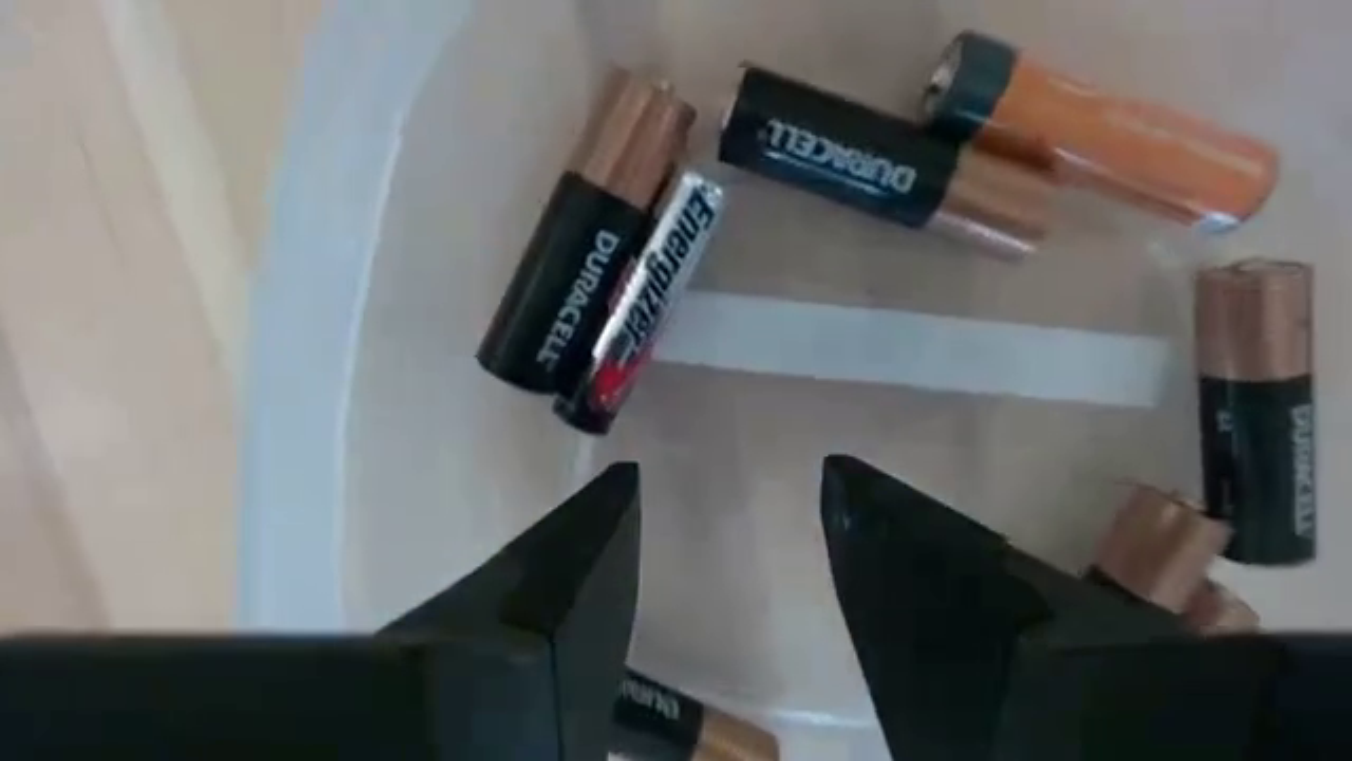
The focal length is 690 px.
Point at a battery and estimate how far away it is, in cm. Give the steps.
Position in the image: (660, 273)
Edges: (577, 427), (709, 182)
Span in pixels = √((709 - 577)² + (427 - 182)²) = 278 px
Physical span ≈ 4.3 cm
Depth = focal length · physical span / span in pixels = 690 · 4.3 / 278 = 10.7 cm
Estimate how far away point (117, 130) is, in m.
0.114
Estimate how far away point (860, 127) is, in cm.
10.2
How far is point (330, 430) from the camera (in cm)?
12.4
